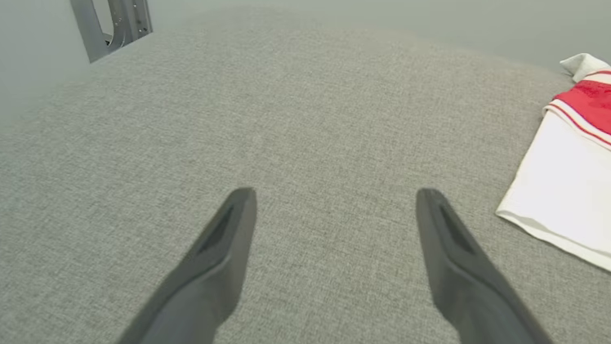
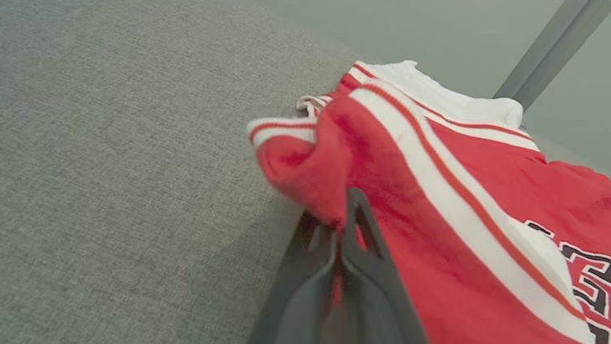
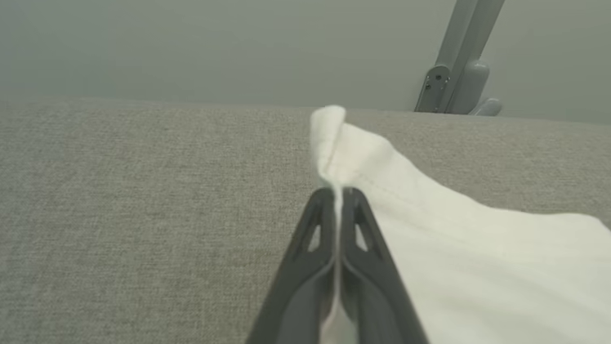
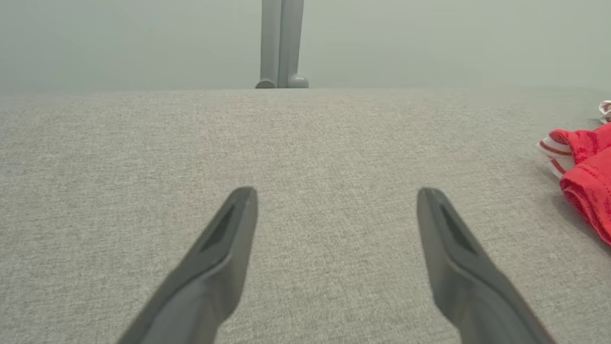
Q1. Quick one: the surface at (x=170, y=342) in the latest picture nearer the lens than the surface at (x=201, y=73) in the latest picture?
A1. Yep

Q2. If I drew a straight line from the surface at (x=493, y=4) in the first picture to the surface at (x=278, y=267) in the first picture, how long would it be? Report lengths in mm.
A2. ~644 mm

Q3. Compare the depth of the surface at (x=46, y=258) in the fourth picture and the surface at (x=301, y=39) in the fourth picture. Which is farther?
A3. I'd go with the surface at (x=301, y=39) in the fourth picture.

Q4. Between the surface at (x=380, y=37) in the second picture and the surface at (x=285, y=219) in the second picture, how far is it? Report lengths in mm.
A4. They're about 549 mm apart.

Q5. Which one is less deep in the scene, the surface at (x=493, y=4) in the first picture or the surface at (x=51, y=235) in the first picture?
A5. The closer one is the surface at (x=51, y=235) in the first picture.

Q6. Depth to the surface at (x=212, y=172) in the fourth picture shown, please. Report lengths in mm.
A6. Approximately 250 mm.

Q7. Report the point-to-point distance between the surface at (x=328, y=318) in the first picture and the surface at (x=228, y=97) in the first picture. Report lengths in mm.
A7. That's roughly 174 mm.

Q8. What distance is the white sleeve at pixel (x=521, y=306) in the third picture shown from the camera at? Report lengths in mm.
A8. 135 mm or so.

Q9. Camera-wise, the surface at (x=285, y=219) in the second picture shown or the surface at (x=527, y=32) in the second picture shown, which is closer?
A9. The surface at (x=285, y=219) in the second picture shown is nearer the lens.

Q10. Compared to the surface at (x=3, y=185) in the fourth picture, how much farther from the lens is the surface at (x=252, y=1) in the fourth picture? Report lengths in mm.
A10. 422 mm more distance.

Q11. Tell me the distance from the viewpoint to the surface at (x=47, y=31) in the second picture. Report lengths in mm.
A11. The depth is 222 mm.

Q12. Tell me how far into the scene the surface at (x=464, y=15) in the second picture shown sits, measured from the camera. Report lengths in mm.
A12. The surface at (x=464, y=15) in the second picture shown sits about 609 mm away.

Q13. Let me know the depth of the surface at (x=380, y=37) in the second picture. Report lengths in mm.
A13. The depth is 654 mm.

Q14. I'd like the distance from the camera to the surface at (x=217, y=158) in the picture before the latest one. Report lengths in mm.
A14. The depth is 196 mm.

